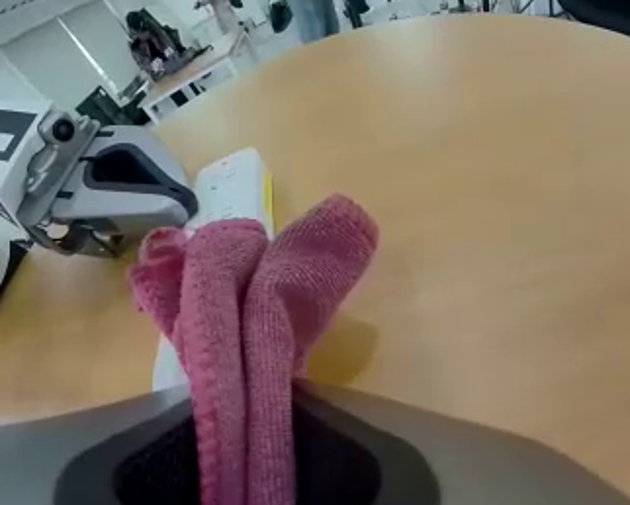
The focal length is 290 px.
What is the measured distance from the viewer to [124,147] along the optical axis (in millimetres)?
189

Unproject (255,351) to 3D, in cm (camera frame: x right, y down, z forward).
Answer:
(-1.7, 3.0, 8.5)

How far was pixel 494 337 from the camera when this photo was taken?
0.126 meters

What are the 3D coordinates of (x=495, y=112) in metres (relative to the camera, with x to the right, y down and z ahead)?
(0.138, -0.100, 0.197)

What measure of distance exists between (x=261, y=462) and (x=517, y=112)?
0.256m

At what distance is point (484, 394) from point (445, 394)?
0.016m

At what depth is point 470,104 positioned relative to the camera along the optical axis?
0.211 meters

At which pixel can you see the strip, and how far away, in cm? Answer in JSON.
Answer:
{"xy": [227, 188], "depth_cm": 20.0}

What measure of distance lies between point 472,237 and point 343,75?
247 mm

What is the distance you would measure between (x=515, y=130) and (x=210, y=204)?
219mm

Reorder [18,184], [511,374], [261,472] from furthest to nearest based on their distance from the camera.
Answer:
[18,184]
[511,374]
[261,472]

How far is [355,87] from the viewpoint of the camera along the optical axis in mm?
279

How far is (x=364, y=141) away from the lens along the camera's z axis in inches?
8.85

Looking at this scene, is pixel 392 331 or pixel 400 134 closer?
pixel 392 331

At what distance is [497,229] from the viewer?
152 mm

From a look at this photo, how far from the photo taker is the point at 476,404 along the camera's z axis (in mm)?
114

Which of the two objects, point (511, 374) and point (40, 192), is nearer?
point (511, 374)

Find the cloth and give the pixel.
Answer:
(251, 286)

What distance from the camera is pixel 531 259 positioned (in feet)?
0.452
